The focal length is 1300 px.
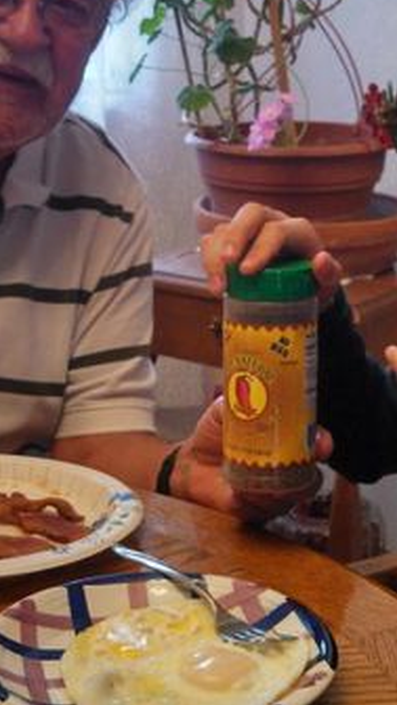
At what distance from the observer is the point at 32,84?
1.33 metres

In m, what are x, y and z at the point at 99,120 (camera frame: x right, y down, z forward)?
(-0.18, -0.42, 2.36)

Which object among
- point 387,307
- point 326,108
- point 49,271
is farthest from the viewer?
point 326,108

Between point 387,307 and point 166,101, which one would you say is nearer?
point 387,307

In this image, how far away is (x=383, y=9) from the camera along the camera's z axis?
2.21 m

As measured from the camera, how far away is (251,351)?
2.97 feet

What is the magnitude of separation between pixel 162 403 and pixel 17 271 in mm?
1136

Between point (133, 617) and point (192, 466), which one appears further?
point (192, 466)

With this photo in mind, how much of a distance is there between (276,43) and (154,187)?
50 centimetres

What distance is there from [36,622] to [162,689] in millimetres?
115

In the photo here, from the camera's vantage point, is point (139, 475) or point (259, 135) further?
point (259, 135)

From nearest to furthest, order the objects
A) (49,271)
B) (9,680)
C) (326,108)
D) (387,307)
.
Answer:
(9,680)
(49,271)
(387,307)
(326,108)

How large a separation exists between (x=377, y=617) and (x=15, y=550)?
0.88ft

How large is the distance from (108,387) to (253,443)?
505 mm

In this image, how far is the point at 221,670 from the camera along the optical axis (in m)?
0.80

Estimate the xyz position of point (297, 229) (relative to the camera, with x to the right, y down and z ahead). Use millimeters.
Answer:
(78, -98, 1027)

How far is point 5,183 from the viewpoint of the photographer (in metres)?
1.41

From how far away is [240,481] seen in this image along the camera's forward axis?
0.95 metres

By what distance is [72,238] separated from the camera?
1440mm

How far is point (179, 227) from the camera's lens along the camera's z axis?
2.49 metres

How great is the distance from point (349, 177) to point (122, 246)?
0.54 metres

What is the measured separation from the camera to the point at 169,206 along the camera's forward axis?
2.47m

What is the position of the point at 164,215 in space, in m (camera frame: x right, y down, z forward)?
(-0.06, -0.26, 2.48)
